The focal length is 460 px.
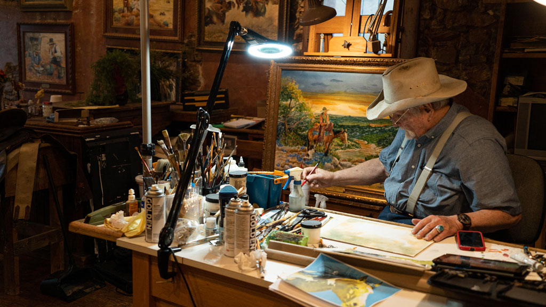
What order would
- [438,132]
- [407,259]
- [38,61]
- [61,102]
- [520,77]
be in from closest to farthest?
[407,259]
[438,132]
[520,77]
[61,102]
[38,61]

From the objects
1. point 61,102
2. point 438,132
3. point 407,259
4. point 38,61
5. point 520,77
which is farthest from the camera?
point 38,61

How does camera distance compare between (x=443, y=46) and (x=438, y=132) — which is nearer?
(x=438, y=132)

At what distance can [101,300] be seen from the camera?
3.18 m

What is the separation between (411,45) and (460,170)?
1.77m

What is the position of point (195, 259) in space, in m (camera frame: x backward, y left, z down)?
(-1.69, 0.28, 0.39)

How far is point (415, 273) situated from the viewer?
1.48 meters

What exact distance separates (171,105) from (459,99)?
3.04 metres

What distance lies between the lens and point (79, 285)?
3.29 m

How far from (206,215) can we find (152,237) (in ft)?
0.99

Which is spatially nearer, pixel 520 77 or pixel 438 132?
pixel 438 132

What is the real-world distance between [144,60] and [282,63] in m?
1.37

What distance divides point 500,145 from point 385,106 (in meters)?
0.58

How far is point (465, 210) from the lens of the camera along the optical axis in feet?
7.38

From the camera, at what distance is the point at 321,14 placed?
10.3 feet

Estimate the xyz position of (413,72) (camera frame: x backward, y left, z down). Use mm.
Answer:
(-2320, -709, -411)

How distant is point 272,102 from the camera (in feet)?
12.6

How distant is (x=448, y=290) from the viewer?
4.44 feet

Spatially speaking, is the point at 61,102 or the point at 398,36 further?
the point at 61,102

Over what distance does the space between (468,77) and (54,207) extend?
3332 millimetres

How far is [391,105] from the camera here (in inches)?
91.2

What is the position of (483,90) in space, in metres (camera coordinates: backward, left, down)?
(-3.62, -1.66, -0.49)

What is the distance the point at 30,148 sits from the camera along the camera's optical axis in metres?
3.10
